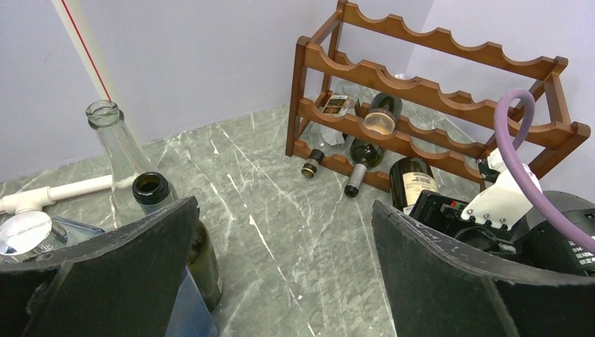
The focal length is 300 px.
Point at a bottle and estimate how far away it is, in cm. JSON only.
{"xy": [412, 177], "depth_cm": 50.5}
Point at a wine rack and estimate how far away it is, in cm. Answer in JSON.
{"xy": [560, 135], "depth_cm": 42.0}
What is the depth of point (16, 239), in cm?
19.5
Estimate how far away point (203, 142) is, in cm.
68.6
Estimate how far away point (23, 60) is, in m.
0.471
